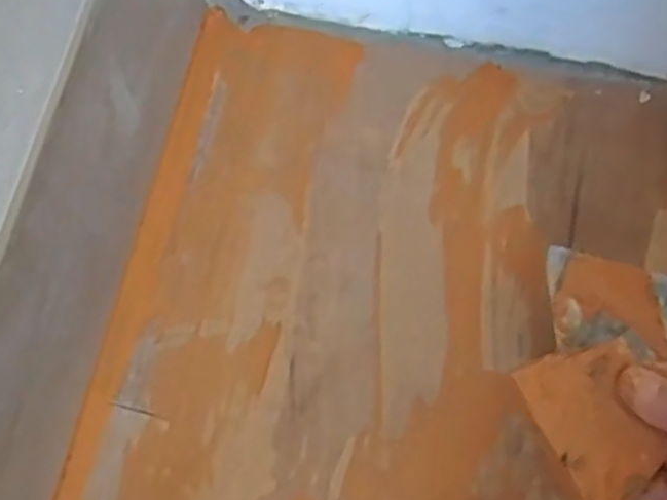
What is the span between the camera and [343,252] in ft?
1.620

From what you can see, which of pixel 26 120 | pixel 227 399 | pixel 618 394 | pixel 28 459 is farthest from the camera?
pixel 227 399

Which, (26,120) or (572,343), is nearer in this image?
(26,120)

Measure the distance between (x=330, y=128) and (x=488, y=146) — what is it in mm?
104

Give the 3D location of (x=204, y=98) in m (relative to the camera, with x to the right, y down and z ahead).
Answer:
(-0.086, -0.101, 0.518)

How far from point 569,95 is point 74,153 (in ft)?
1.060

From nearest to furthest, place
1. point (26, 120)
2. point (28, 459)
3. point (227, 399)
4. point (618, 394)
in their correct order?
1. point (26, 120)
2. point (618, 394)
3. point (28, 459)
4. point (227, 399)

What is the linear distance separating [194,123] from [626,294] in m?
0.284

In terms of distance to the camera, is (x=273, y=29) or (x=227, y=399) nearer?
(x=227, y=399)

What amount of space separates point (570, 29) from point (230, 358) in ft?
0.957

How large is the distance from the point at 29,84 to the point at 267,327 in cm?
21.1

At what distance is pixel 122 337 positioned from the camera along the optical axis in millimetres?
481

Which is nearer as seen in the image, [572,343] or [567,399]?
[567,399]

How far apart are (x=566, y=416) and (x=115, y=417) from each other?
260mm

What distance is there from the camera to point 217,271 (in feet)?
1.613

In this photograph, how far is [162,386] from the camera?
0.471 meters

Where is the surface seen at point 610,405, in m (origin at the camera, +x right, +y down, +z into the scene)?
(0.123, 0.069, 0.355)

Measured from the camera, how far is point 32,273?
34.9 cm

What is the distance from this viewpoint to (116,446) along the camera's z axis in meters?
0.460

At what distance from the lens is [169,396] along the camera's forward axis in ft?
1.539

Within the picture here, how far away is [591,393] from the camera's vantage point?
13.97 inches

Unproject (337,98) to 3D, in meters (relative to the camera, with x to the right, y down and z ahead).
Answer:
(0.003, -0.100, 0.517)

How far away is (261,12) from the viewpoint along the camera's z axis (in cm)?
53.1
